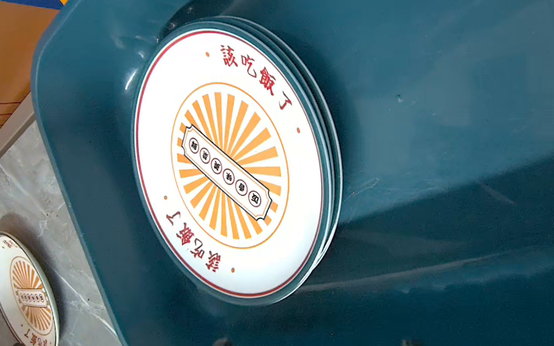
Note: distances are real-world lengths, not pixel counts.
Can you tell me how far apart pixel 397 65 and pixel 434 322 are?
135mm

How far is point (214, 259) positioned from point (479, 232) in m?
0.19

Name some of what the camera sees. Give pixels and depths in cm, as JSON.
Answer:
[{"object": "teal plastic bin", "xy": [529, 75], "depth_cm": 15.2}]

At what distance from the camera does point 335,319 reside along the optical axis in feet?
0.77

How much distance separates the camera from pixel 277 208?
0.760 ft

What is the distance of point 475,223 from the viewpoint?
0.591 ft

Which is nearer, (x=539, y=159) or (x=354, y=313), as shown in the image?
(x=539, y=159)

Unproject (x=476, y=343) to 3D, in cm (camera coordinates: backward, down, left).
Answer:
(-15.7, 7.5, -9.5)

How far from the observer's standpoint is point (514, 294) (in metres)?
0.17

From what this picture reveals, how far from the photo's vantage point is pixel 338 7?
0.20 metres

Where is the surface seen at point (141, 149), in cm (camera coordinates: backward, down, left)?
(-29.0, -1.8, 10.5)

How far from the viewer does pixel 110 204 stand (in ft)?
0.98

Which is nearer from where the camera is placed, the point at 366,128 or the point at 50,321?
the point at 366,128

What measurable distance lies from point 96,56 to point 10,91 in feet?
0.89

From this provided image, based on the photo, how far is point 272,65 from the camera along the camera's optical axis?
19.7 cm

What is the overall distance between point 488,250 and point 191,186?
8.12 inches

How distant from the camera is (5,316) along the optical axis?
1.923 feet

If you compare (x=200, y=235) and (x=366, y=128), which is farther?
(x=200, y=235)
